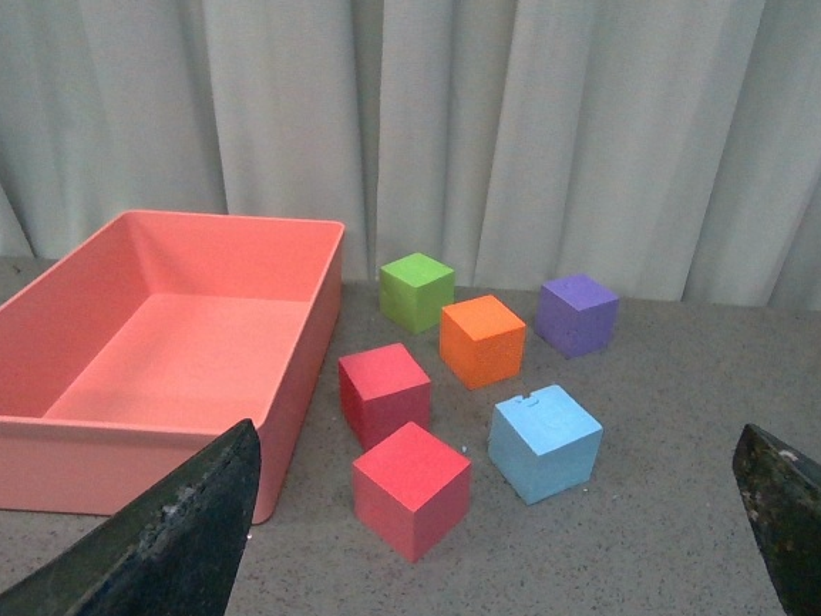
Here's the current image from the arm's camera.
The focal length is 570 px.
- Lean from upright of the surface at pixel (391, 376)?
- Approx. 90°.
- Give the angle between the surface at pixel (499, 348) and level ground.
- Approx. 88°.
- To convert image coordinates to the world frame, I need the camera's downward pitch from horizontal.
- Approx. 31°.
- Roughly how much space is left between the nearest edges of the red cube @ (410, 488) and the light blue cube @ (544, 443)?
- Approx. 4.6 centimetres.
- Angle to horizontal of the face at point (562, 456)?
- Approx. 89°.
